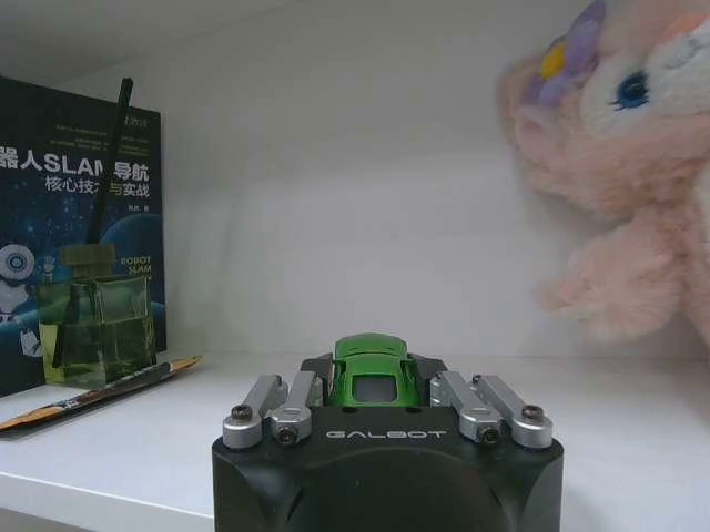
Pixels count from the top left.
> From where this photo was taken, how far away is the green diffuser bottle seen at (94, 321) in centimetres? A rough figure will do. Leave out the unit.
35
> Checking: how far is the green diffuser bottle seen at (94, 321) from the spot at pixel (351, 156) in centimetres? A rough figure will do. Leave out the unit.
26
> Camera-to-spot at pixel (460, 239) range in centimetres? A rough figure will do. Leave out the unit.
37
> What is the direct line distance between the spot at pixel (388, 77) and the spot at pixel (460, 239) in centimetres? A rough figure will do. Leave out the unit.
16
